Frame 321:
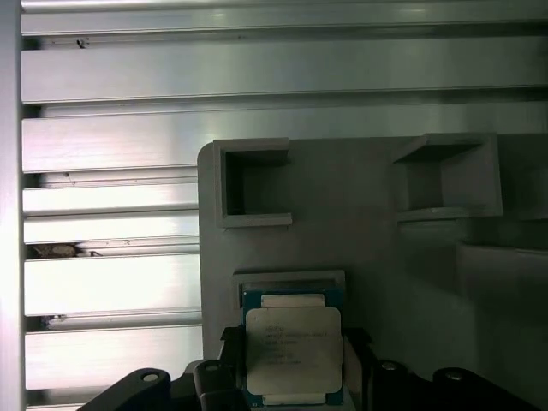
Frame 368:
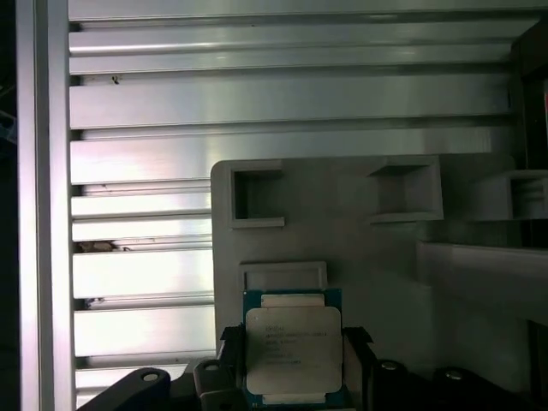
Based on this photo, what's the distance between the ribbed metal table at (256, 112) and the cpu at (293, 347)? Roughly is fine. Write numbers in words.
One hundred sixty-three millimetres.
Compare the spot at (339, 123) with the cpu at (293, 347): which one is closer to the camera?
The cpu at (293, 347).
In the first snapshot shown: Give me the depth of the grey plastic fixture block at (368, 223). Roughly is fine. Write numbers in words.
One hundred eighty-five millimetres.
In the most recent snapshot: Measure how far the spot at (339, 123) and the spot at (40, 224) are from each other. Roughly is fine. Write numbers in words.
Two hundred twenty-three millimetres.
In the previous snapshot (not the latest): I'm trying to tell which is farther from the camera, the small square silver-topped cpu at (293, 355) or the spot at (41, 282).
The spot at (41, 282).
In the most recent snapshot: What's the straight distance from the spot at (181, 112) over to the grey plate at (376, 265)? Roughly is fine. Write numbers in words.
One hundred seventy-four millimetres.
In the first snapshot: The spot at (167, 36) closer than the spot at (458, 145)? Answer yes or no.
No.
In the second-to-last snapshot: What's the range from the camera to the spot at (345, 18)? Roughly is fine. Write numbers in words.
One hundred ninety-seven millimetres.
